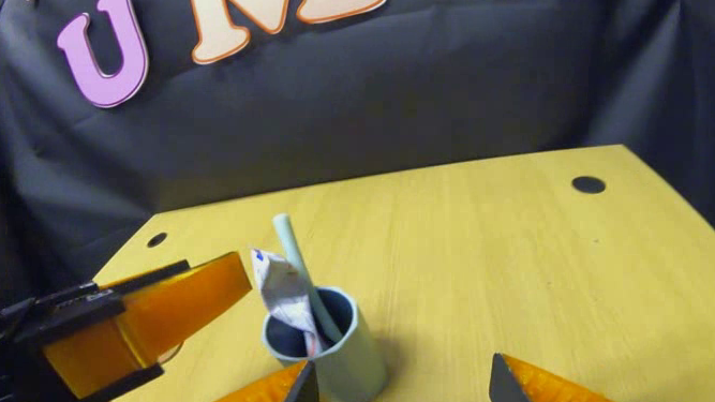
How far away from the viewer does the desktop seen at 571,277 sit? Looks like 30.4 cm.
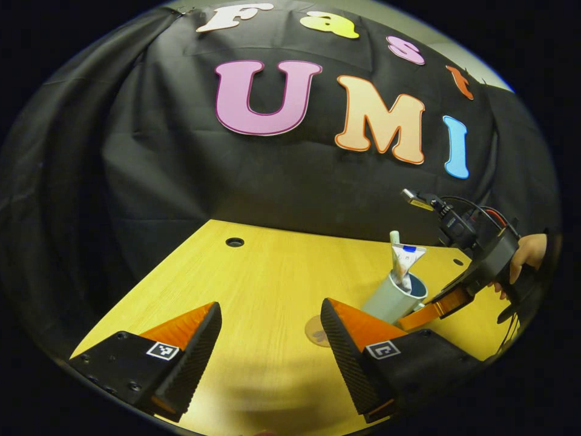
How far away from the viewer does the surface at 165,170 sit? Looks like 53.5 cm.
